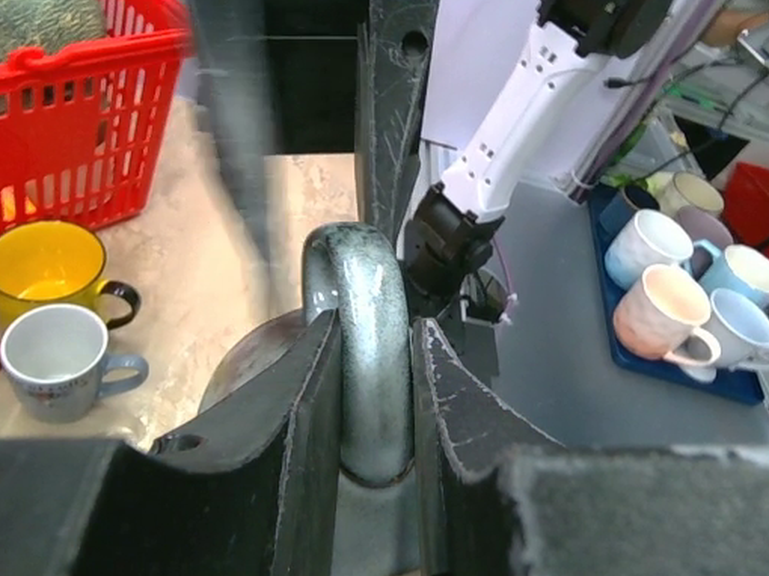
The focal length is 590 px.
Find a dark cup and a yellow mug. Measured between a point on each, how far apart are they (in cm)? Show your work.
Dark cup: at (629, 199), depth ≈ 86.2 cm
Yellow mug: at (42, 263), depth ≈ 52.1 cm
Difference across the image ≈ 65.3 cm
Depth difference = 86.2 - 52.1 = 34.1 cm
Total distance = √(difference across the image² + depth difference²) = √(65.3² + 34.1²) = 73.7 cm
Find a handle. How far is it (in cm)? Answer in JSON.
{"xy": [136, 364], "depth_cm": 46.2}
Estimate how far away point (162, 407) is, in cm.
51.3
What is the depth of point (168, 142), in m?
0.747
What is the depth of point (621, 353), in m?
0.726
